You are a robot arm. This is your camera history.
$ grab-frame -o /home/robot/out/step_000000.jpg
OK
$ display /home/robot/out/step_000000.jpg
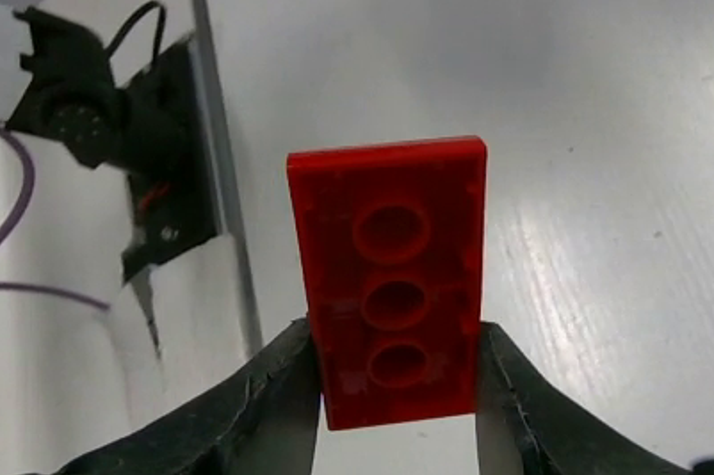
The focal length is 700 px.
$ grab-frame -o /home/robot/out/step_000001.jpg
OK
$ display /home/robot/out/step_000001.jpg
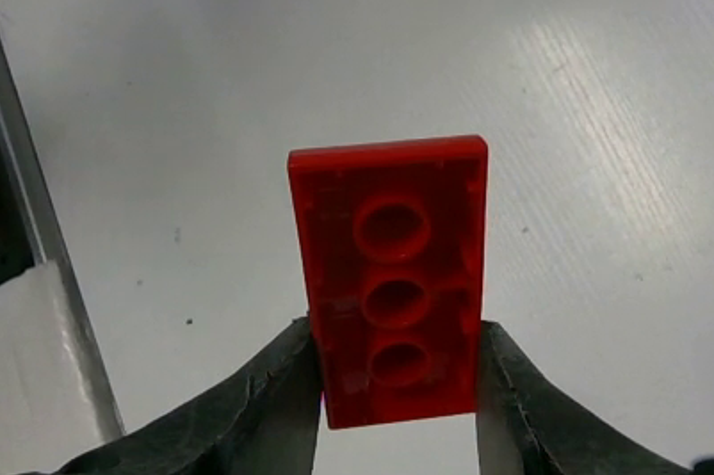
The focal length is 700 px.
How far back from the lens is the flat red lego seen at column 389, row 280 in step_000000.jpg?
~12.2 centimetres.
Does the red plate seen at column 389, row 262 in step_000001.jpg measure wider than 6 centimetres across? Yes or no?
No.
